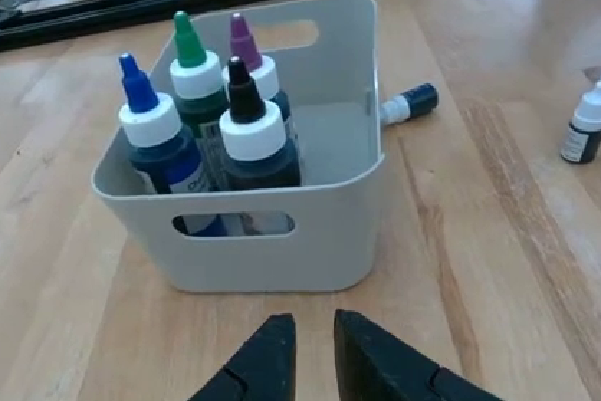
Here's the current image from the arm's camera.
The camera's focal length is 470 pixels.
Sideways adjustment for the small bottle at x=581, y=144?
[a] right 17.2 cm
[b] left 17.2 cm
[a]

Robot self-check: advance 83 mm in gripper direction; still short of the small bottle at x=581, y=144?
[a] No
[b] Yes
[b]

